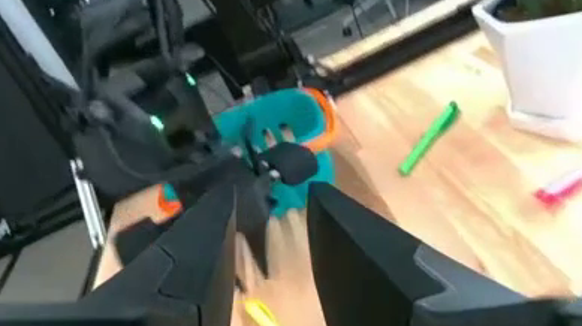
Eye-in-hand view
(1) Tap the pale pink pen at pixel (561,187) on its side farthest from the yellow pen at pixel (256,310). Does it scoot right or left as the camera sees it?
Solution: left
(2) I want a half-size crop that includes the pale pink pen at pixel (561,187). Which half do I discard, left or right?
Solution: left
